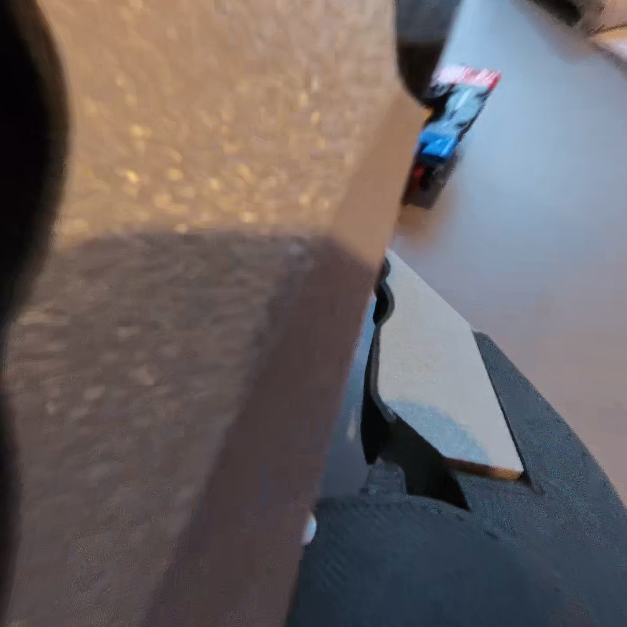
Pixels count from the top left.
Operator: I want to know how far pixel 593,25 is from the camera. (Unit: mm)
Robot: 302 millimeters.
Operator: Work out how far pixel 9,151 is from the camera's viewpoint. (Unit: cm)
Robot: 2.9 centimeters.
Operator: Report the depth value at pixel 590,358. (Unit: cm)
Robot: 18.0 centimeters.
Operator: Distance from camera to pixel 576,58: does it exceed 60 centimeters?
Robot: No.
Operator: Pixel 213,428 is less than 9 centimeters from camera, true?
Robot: Yes.
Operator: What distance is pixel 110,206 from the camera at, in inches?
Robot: 1.2 inches.
